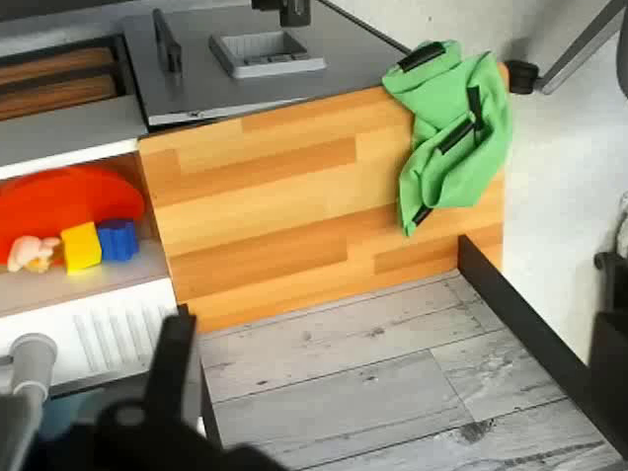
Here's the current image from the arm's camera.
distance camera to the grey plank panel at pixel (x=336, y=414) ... 28.7 in.
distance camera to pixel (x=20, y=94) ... 36.4 in.
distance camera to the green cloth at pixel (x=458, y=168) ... 31.0 in.
